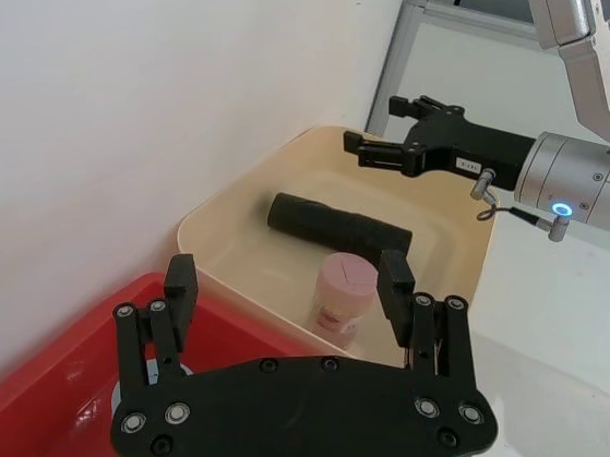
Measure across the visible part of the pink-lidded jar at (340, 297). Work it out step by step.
True size ≈ 4.9 cm
Opposite edges: (315, 285), (367, 311)
Size in the image = √((367 − 315)² + (311 − 285)²) = 58 px
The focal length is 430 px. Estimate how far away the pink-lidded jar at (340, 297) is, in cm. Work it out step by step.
Distance = focal length × true size / size in the image = 430 × 4.9 / 58 = 36.3 cm
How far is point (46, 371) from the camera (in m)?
0.25
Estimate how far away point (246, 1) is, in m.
0.35
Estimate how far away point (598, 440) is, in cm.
40.1
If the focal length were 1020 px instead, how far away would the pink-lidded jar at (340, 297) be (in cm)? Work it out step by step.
Distance = focal length × true size / size in the image = 1020 × 4.9 / 58 = 86.2 cm
